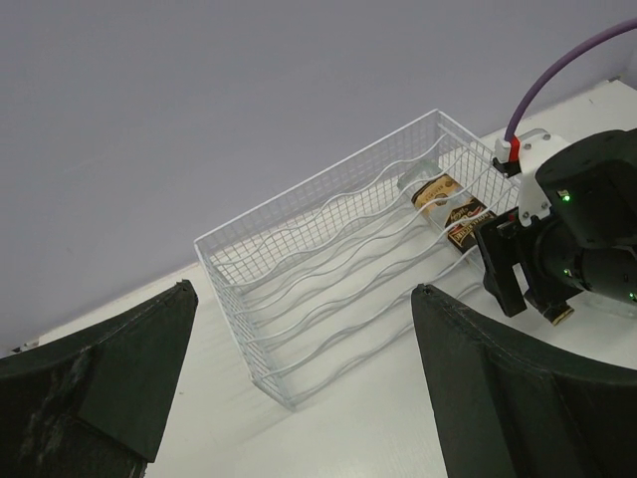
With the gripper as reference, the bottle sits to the right.
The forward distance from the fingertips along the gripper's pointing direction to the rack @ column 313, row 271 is 268 millimeters.
